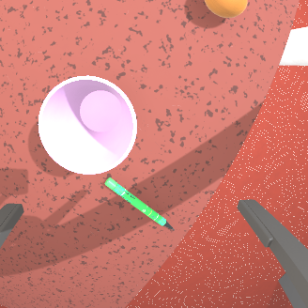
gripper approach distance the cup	0.19 m
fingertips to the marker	0.21 m
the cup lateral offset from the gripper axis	0.05 m to the left
